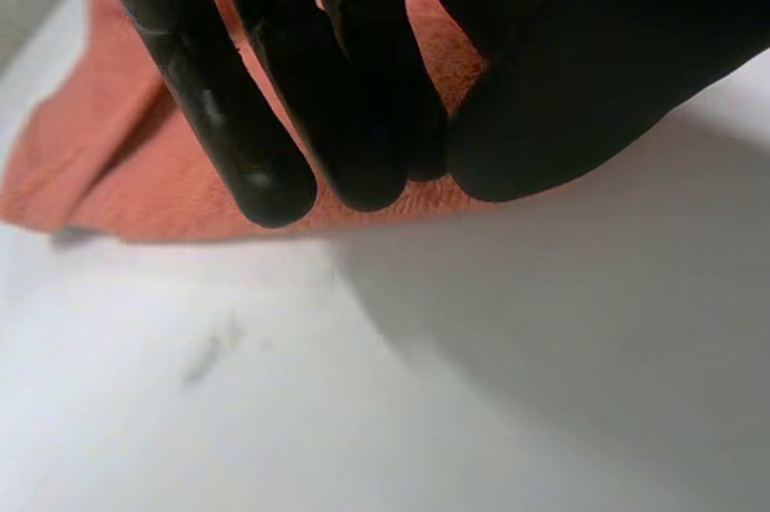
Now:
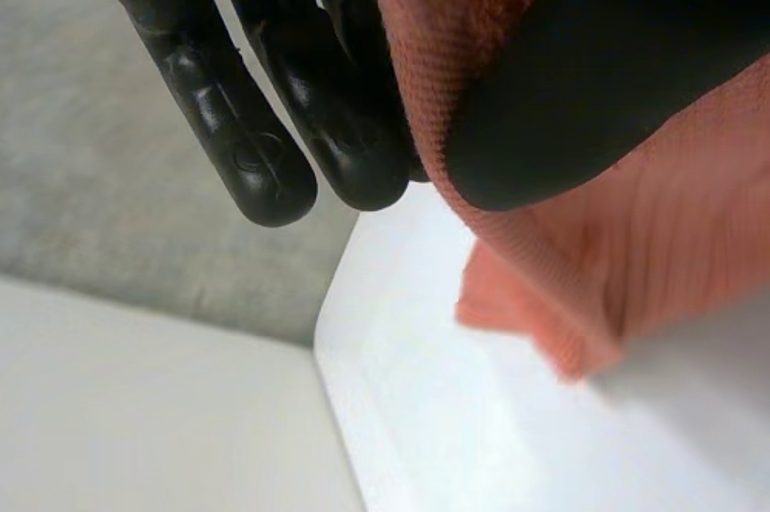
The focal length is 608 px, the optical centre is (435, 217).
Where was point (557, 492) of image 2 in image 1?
[3, 377]
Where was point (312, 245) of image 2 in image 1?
out of view
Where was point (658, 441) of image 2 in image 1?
[91, 324]
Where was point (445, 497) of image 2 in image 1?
out of view
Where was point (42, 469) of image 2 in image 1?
out of view
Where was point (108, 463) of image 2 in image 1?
out of view
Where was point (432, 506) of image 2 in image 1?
out of view
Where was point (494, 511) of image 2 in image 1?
out of view
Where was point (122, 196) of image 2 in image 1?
out of view
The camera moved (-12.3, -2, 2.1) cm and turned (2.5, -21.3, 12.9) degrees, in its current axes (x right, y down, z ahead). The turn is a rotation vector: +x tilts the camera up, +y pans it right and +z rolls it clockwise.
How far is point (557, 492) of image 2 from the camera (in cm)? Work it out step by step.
In image 1: (3, 377)
Lens distortion: small
Corrected for the turn = (3, 377) rotated by (-2.5, 21.3, -12.9) degrees = (318, 436)
Parallax in x = 318 - 557 = -239 px
Pixels from centre = 318 - 435 = -117 px
Depth = (focal length * move right - pixels from centre * move ahead) / parallax = (608 * (-12.3) - (-117) * 2.1) / (-239) = (-7478.4 - (-245.7)) / (-239) = -7232.7 / (-239) = 30.3 cm
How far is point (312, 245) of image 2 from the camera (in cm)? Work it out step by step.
In image 1: out of view, so can't triangulate
Estimated depth ~ 70.5 cm
